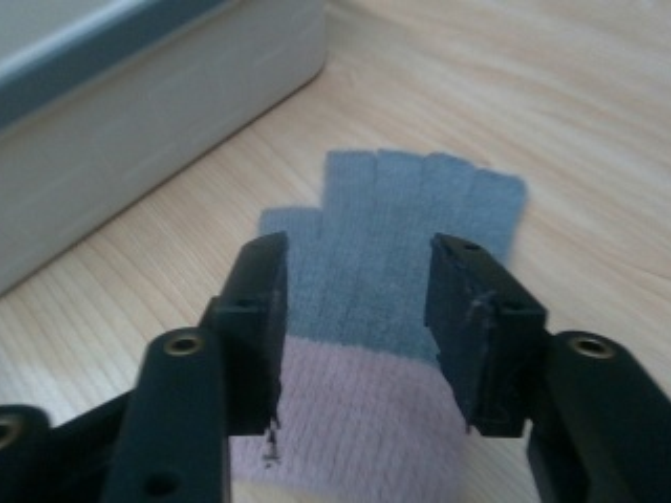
Input: camera to the spot at pixel [246, 449] distance pls
Give it in metres. No need to be exact.
Output: roughly 0.16 m
Input: What's the depth to the spot at pixel [514, 225] (metres)? No need to be exact.
Output: roughly 0.20 m
Input: What's the distance from my viewpoint to the spot at pixel [185, 221] (metres)? No need to be exact.
Output: roughly 0.22 m
Input: The spot at pixel [296, 227] closer than 0.4 m to the lens? Reply YES or NO.
Output: YES
